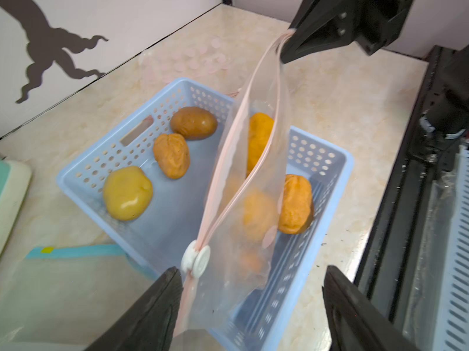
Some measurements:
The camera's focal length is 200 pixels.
* **the slider at (195, 265) ahead of fingertips along the approach axis:** 0.8 cm
* **gripper lateral delta to the slider at (195, 265):** left by 2.8 cm
